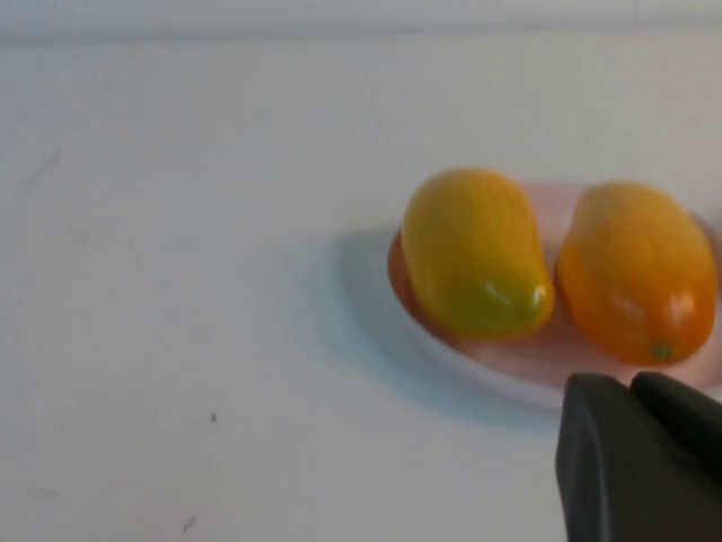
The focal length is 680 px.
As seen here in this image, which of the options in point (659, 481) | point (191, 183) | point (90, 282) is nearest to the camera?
point (659, 481)

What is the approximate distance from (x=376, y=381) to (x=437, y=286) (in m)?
0.050

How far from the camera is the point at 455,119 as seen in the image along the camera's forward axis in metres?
0.523

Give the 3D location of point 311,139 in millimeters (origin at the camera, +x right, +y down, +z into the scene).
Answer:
(-33, -105, 509)

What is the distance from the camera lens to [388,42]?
2.179ft

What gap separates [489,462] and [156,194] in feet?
0.950

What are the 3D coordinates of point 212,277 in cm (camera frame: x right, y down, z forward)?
(-7.9, -0.2, 37.5)

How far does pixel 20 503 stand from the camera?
26.3 centimetres

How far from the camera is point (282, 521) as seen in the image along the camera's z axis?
25.1cm

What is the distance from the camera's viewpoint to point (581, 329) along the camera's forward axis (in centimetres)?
29.7

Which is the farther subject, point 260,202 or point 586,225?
point 260,202

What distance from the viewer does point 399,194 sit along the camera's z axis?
43.7 cm

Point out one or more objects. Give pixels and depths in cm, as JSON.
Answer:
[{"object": "pink plate", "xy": [529, 360], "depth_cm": 30.5}]

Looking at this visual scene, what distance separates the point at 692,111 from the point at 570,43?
16.5cm

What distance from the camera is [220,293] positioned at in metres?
0.363

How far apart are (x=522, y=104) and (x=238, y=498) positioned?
395 mm

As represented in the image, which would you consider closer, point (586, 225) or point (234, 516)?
point (234, 516)

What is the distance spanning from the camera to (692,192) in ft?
1.367
